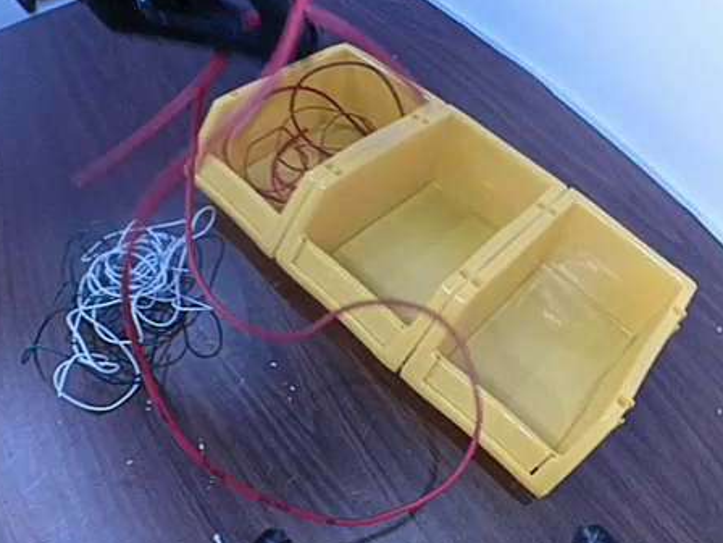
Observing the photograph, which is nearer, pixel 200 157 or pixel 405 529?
pixel 405 529

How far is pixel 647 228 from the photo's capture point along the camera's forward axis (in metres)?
0.469

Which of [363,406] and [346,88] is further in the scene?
[346,88]

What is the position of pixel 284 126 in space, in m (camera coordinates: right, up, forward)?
(-0.069, 0.127, 0.471)

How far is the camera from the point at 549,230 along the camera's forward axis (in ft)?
1.181

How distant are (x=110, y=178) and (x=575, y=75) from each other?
0.516 m

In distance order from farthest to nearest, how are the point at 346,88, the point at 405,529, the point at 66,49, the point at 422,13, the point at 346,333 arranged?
the point at 422,13 → the point at 66,49 → the point at 346,88 → the point at 346,333 → the point at 405,529

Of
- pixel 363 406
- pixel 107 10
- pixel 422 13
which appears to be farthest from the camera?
pixel 422 13

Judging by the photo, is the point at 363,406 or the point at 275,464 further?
the point at 363,406

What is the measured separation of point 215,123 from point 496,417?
298 mm

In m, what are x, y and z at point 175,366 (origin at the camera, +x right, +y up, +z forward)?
(-0.130, -0.065, 0.362)

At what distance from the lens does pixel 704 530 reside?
0.304 m

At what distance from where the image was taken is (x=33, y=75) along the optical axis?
0.550m

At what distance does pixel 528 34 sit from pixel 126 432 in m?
0.609

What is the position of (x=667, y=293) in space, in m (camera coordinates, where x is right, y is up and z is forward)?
(0.217, -0.016, 0.348)

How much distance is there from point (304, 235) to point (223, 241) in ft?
0.292

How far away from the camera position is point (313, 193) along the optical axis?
363mm

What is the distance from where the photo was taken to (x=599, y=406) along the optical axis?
1.004 feet

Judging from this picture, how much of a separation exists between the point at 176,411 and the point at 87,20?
1.867 feet

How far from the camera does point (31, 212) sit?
1.414ft

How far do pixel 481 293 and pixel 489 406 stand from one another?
0.068m

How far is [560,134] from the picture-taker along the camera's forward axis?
1.765 feet

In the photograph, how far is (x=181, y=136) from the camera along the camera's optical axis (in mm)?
495
